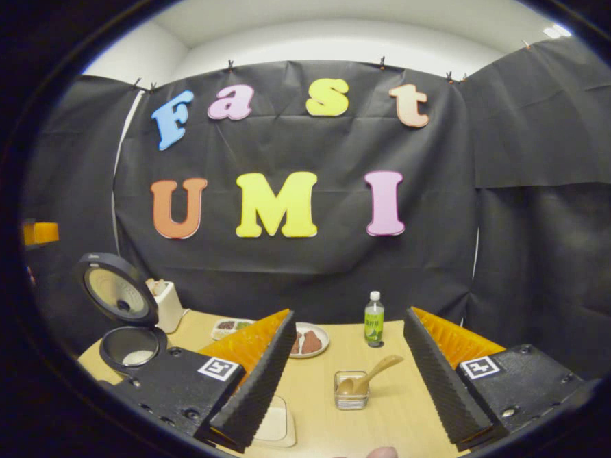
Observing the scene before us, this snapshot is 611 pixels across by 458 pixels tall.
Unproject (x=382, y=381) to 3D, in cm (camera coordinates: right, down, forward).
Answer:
(17.5, 45.9, 41.7)

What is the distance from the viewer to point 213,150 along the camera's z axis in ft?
2.93

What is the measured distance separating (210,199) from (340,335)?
817 millimetres

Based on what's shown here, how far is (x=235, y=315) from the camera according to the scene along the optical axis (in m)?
0.93

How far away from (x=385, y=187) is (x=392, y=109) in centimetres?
46.9

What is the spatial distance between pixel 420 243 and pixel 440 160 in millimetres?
461

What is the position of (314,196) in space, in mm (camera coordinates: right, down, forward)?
(33, -155, 904)

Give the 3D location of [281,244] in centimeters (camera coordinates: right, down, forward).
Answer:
(-10.0, 7.1, 91.5)

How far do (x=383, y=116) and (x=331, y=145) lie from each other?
0.32 meters

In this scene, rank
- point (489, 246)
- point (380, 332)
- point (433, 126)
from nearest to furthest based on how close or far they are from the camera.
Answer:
point (380, 332), point (489, 246), point (433, 126)

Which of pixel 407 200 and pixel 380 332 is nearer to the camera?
pixel 380 332

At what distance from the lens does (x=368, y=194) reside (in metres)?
0.88

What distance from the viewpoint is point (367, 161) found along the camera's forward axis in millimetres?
884

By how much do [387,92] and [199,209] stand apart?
1111mm

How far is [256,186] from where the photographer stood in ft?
3.00

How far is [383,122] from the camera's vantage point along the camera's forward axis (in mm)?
864

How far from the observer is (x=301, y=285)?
90.8cm

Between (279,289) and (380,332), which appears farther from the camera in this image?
(279,289)

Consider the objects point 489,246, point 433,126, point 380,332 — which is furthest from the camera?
point 433,126

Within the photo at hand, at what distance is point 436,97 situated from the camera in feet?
2.71

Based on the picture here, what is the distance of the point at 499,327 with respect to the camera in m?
0.57

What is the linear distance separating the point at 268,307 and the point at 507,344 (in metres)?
1.09

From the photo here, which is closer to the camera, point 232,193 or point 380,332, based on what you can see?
point 380,332
